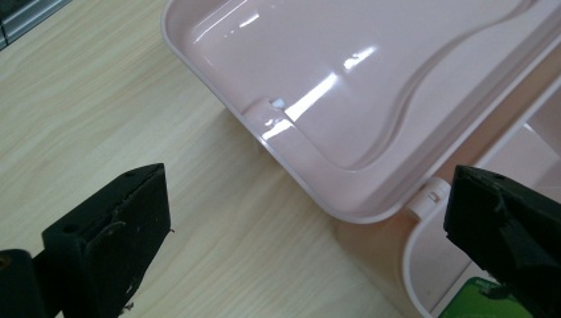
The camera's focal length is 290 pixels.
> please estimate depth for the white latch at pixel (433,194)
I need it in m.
0.122 m.
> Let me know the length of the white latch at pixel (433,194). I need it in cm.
1.9 cm.
